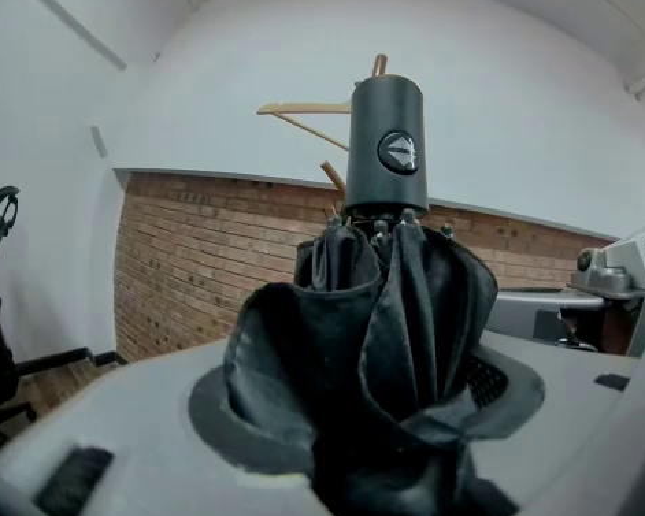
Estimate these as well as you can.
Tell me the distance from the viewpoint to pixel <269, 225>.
939 mm
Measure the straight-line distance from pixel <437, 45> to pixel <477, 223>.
905 mm
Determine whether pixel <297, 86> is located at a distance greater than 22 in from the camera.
yes
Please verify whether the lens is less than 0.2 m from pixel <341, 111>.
no
